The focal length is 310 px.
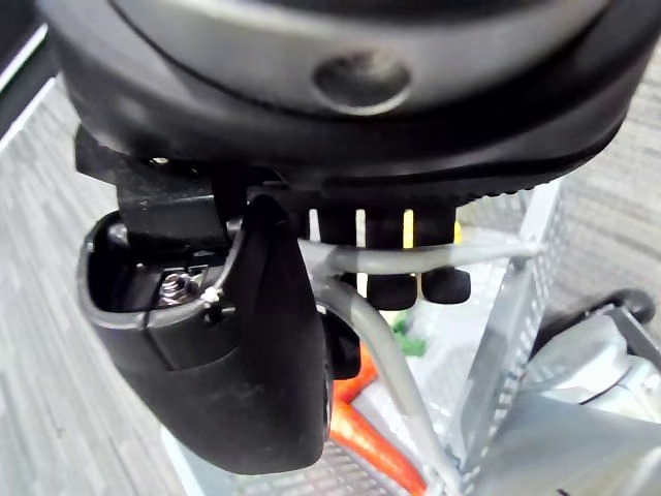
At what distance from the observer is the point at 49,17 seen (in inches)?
1.64

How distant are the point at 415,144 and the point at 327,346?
7.7 cm

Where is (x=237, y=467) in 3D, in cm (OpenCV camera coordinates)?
(-2.5, 5.5, 8.0)

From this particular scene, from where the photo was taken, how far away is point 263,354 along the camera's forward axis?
6.0cm

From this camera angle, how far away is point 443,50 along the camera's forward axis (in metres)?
0.047

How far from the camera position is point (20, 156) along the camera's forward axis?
0.964 metres

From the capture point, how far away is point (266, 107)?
50 mm

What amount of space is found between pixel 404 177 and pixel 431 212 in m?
0.035

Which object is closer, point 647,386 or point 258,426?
point 258,426

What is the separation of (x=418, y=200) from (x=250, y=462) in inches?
3.14

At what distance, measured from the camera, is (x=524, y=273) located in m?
0.223

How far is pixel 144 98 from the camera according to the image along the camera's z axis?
1.89 inches

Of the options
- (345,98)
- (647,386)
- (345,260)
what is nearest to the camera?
(345,98)

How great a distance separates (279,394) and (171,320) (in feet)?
0.099

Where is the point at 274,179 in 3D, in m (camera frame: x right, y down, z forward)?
(-0.014, -0.017, 0.072)

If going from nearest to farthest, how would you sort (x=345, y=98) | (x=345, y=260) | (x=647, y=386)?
(x=345, y=98)
(x=345, y=260)
(x=647, y=386)

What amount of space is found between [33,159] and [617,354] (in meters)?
1.411

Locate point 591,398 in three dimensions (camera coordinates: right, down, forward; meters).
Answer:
(0.272, 0.155, 0.330)

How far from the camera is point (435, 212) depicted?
4.02 inches

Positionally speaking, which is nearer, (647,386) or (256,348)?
(256,348)

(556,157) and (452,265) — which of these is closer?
(556,157)

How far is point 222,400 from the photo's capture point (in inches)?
2.40

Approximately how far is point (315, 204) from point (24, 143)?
136.5 centimetres
